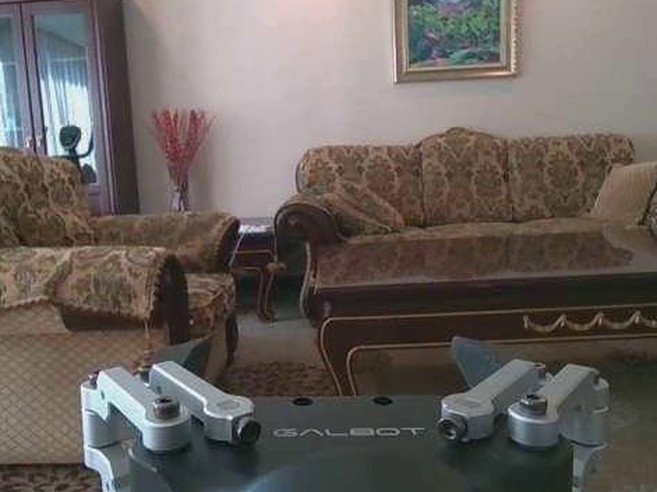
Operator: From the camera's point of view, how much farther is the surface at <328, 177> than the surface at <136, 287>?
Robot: 2.04 m.
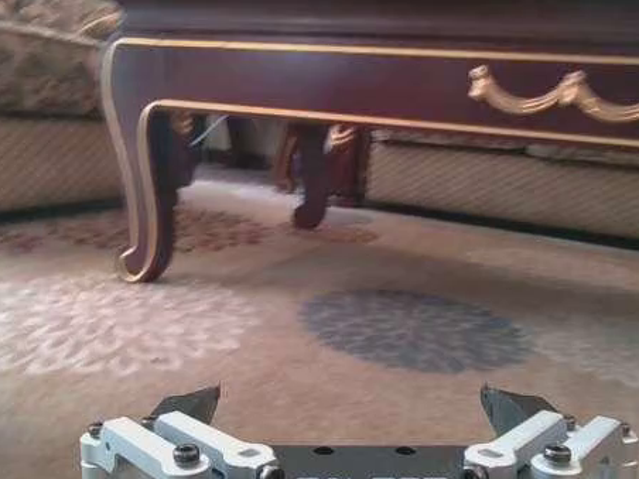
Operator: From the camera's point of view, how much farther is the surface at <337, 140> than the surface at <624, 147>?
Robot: 1.38 m.
